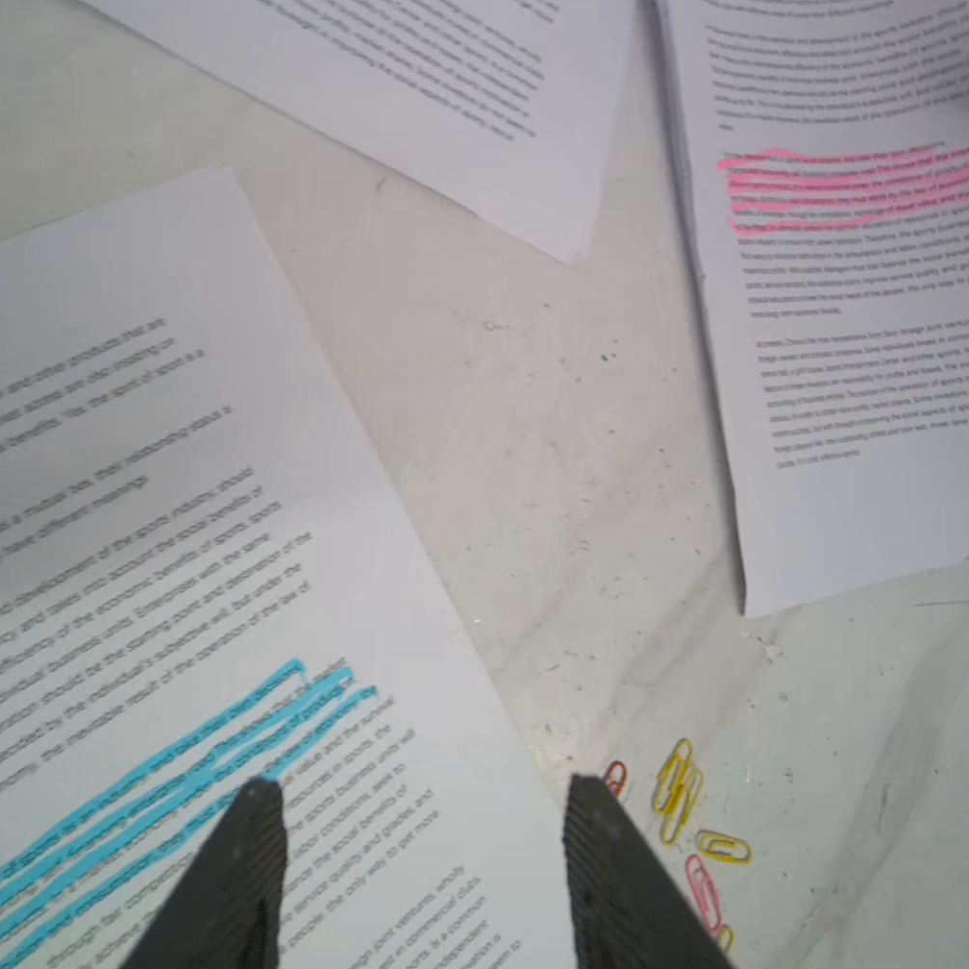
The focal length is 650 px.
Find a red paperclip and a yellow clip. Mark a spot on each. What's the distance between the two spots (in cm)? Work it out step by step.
Red paperclip: at (701, 876), depth ~ 25.2 cm
Yellow clip: at (669, 783), depth ~ 25.1 cm
Offset across the image ~ 3.7 cm
Depth offset = 25.2 - 25.1 = 0.1 cm
Total distance = sqrt(offset across the image**2 + depth offset**2) = sqrt(3.7**2 + 0.1**2) = 3.7 cm
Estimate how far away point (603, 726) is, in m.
0.242
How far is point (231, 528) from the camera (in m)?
0.199
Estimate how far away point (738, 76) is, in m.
0.305
